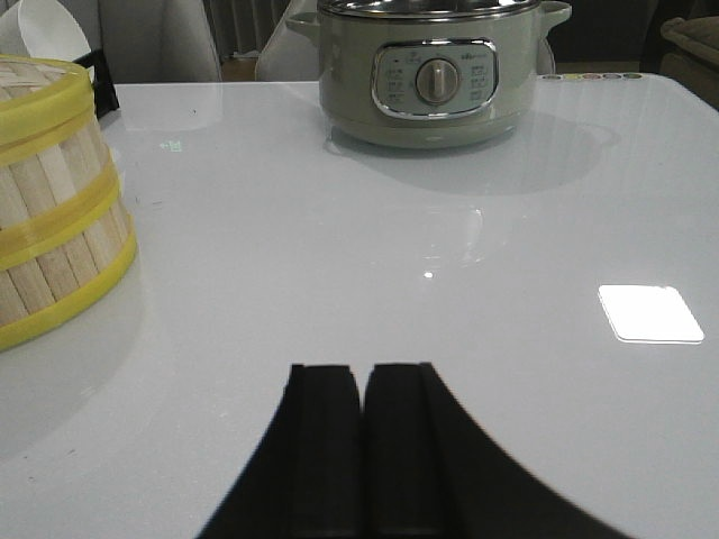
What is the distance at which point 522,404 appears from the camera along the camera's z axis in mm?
304

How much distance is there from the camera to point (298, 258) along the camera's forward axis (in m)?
0.439

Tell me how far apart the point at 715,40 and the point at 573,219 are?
47.88 inches

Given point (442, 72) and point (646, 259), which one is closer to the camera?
point (646, 259)

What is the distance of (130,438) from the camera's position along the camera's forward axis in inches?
11.82

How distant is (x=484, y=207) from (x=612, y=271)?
5.04 inches

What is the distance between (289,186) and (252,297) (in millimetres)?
181

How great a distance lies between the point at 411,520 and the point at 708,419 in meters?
0.286

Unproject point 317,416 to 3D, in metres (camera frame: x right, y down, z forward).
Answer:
(-0.007, 0.027, 0.095)

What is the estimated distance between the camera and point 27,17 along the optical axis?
0.656m

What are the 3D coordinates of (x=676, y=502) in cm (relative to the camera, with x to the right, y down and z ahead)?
(14.8, 11.3, 25.7)

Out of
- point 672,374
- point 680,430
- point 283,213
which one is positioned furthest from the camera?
point 283,213

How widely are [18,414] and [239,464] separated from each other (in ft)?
0.453

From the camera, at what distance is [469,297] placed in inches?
15.20

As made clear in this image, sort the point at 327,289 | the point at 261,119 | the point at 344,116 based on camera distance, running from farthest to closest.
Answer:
1. the point at 261,119
2. the point at 344,116
3. the point at 327,289

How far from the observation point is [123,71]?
3.288ft

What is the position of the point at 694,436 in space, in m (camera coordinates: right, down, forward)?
(0.174, 0.092, 0.286)

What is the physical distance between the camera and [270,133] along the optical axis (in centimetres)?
67.9

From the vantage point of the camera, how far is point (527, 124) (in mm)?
664

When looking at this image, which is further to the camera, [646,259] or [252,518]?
[646,259]

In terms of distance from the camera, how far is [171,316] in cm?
38.6

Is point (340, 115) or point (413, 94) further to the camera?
point (340, 115)

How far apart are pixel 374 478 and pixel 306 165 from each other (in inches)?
20.69
